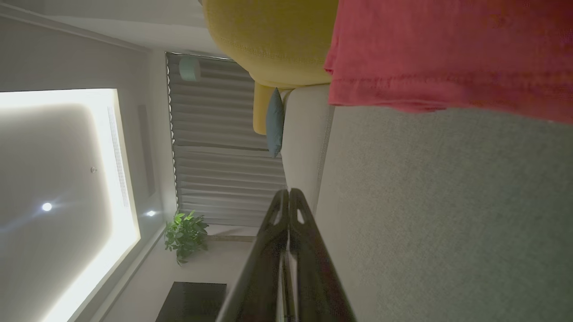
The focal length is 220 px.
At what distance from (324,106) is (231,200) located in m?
3.892

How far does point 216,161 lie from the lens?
3.977m

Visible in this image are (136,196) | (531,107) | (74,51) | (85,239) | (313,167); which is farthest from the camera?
(136,196)

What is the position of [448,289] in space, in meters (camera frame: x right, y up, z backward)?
(0.107, -0.074, -0.142)

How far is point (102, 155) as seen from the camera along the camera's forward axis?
8.331 ft

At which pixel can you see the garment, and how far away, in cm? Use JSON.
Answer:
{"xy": [448, 48], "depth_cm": 9.1}

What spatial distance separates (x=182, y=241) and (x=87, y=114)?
2.077 metres

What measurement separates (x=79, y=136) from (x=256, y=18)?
2.689 meters

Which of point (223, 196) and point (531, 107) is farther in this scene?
point (223, 196)

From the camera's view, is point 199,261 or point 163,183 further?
point 163,183

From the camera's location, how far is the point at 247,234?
4.225 metres

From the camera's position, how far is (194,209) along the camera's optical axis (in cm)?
433.7

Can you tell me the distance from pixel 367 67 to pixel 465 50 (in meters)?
0.051

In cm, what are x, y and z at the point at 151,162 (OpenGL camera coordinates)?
(-232.0, 27.7, -374.2)

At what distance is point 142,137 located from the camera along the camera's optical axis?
11.164 feet

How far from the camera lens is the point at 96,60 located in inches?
91.84

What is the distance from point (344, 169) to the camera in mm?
312

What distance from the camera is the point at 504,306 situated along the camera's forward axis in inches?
4.37
